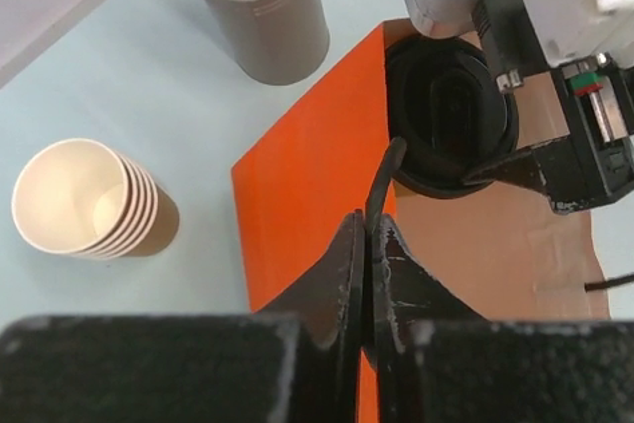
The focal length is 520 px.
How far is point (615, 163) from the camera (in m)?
0.151
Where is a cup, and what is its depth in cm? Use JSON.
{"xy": [84, 202], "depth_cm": 45.8}
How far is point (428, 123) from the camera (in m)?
0.266
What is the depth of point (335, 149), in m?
0.294
